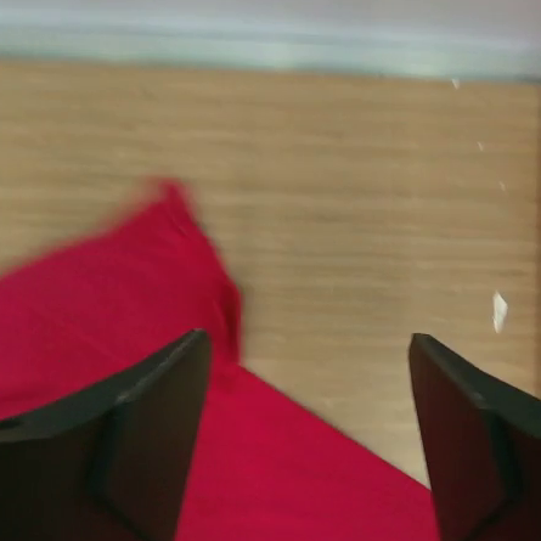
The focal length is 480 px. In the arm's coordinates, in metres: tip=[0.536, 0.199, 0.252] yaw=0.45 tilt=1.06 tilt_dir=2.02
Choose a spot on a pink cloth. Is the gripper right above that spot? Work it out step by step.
Pink cloth: pixel (287, 497)
Where the gripper would land: (309, 361)
Error right in the image: about -0.015 m
Error up in the image: about -0.100 m
Image right, in the arm's axes = (cos(yaw), sin(yaw)) = (cos(0.45), sin(0.45)) = (0.900, 0.435)
Image up, in the arm's axes = (-sin(yaw), cos(yaw)) = (-0.435, 0.900)
Move = error right * image right + error up * image up = -0.015 * (0.900, 0.435) + (-0.100) * (-0.435, 0.900) = (0.030, -0.097) m
Goal = tip + move = (0.536, 0.199) + (0.030, -0.097) = (0.566, 0.102) m
Length of the move = sqrt(0.030^2 + (-0.097)^2) = 0.102 m
Lined up (within 0.02 m)? 0.102 >= 0.02, so no
